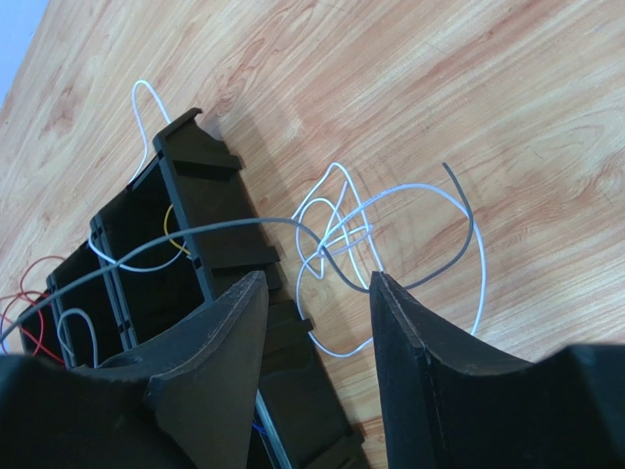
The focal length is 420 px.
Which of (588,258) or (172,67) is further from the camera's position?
(172,67)

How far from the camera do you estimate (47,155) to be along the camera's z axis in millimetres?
616

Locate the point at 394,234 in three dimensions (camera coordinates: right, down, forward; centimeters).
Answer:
(5.6, 0.0, 28.8)

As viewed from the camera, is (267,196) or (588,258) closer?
(588,258)

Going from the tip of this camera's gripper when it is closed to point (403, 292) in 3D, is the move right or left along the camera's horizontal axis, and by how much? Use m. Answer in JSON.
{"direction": "right", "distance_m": 0.025}

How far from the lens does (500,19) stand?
0.782 feet

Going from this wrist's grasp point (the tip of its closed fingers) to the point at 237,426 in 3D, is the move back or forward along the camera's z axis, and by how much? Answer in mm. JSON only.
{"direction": "back", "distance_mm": 51}

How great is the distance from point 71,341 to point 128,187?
0.544 ft

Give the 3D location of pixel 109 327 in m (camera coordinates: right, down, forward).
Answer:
(-0.218, 0.100, 0.452)

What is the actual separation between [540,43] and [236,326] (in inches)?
9.06

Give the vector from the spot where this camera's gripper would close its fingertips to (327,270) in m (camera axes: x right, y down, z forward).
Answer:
(0.010, 0.011, 0.174)

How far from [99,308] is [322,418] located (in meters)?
0.291

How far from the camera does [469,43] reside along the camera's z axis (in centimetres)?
24.9

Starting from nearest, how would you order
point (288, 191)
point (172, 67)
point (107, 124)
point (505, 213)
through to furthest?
point (505, 213) < point (288, 191) < point (172, 67) < point (107, 124)

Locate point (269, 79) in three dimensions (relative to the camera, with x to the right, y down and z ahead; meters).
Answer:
(-0.035, -0.128, 0.347)

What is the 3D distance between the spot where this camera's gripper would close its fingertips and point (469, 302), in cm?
14.9

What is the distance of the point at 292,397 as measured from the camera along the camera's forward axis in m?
0.285

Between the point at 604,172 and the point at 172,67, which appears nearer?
the point at 604,172

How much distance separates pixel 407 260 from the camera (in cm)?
28.3

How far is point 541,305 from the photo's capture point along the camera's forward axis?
9.25 inches

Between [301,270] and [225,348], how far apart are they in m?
0.252

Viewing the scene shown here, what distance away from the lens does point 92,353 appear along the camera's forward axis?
42.7 centimetres

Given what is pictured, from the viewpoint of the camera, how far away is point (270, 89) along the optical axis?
34.7 cm

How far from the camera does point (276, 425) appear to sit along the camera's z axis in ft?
0.856

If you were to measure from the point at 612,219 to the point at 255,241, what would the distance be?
0.788ft

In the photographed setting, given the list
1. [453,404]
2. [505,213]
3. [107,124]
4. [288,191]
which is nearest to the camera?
[453,404]

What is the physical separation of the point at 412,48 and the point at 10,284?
2.594 ft
